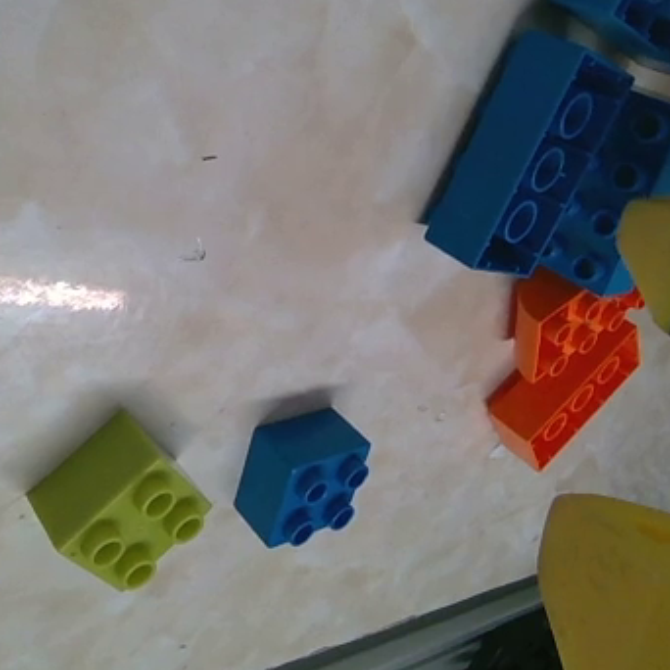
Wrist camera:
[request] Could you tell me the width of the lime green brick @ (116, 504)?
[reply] 0.031 m
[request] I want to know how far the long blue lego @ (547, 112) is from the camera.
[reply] 0.198 m
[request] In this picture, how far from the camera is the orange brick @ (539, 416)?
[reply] 0.293 m
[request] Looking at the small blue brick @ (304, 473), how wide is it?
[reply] 0.040 m
